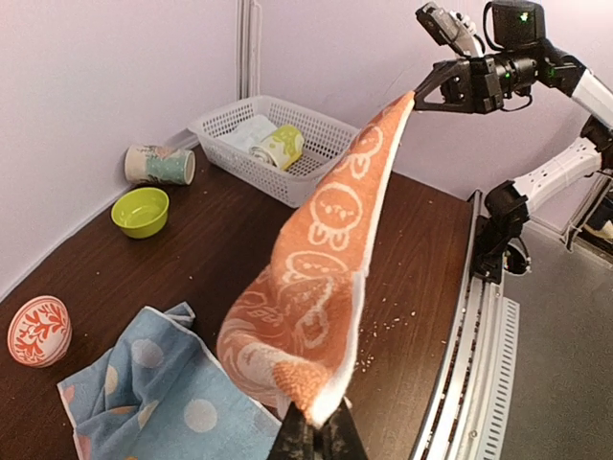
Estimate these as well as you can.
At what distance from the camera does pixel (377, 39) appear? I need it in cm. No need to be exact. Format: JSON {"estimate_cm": 66}
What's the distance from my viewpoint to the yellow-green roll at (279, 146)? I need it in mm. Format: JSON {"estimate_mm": 708}
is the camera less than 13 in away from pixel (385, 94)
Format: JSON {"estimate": false}
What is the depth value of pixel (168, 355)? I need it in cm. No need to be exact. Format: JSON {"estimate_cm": 37}
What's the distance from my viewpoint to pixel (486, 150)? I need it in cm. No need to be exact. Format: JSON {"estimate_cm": 70}
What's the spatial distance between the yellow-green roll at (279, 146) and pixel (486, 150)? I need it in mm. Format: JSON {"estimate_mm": 506}
